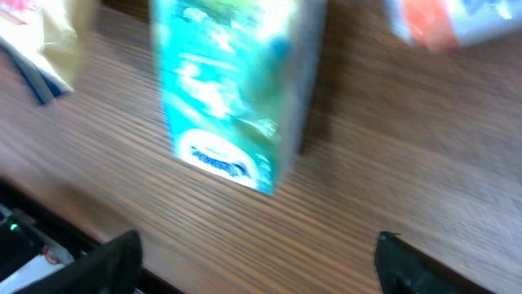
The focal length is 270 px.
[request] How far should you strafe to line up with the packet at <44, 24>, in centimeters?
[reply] 8.8 centimeters to the left.
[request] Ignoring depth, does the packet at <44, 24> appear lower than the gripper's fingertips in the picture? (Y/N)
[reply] N.
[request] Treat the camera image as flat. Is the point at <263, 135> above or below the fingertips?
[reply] Above.
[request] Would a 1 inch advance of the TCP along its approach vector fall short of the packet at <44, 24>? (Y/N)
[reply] Y.
